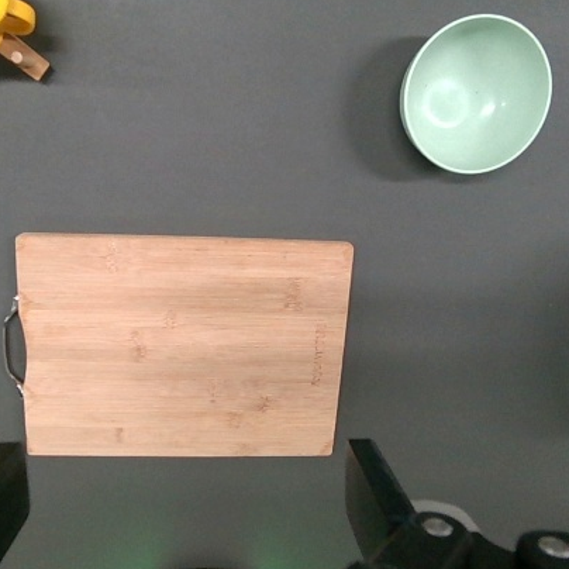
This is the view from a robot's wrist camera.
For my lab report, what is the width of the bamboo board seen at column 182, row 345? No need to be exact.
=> about 0.33 m
